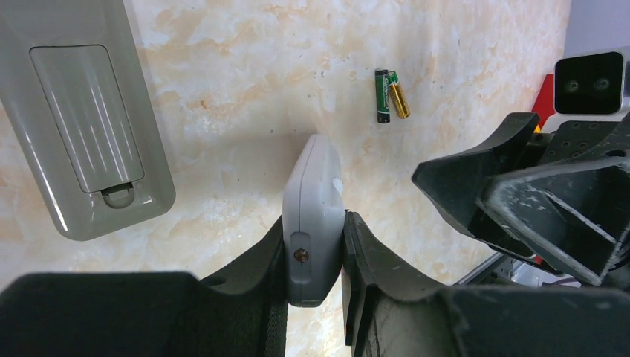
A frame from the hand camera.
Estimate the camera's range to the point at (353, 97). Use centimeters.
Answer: 25 centimeters.
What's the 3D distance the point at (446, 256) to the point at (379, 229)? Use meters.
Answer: 0.15 meters.
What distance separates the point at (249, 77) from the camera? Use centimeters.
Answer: 19 centimeters.
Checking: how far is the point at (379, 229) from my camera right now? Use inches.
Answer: 12 inches.
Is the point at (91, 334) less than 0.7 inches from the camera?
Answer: No.
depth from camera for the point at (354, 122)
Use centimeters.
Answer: 26 centimeters.
